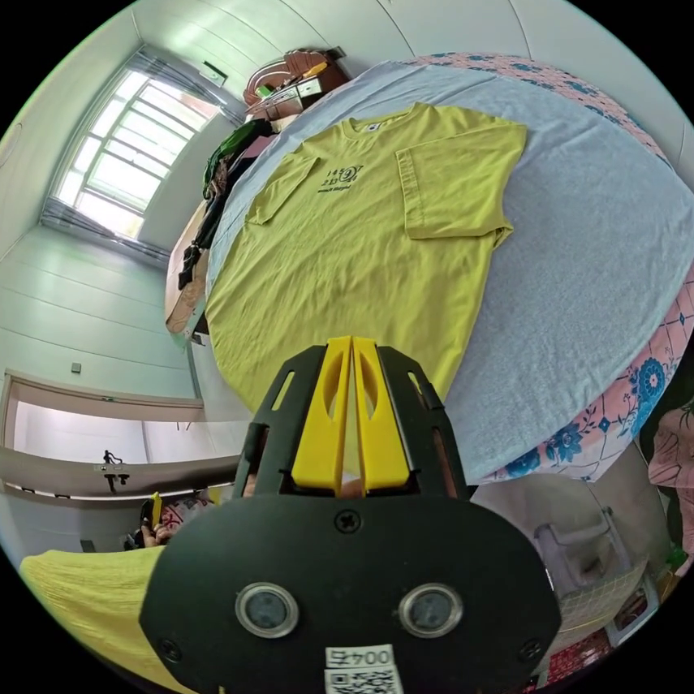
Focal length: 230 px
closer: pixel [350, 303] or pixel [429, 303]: Pixel [429, 303].
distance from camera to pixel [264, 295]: 20 inches.
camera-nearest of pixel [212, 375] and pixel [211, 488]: Pixel [211, 488].
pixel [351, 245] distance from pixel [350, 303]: 4 inches.
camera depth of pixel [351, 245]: 15 inches.
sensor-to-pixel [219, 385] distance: 91 inches.
